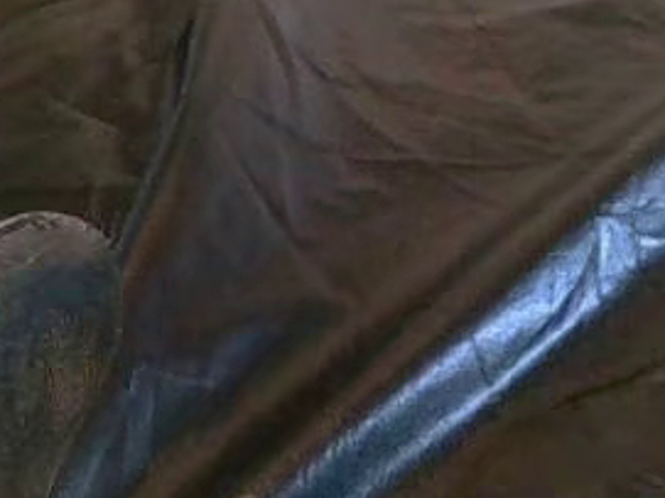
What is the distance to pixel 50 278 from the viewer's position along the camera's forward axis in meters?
0.083

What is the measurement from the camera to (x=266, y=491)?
0.208 m

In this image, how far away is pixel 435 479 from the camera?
0.728 ft

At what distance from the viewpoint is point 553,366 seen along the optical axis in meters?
0.256
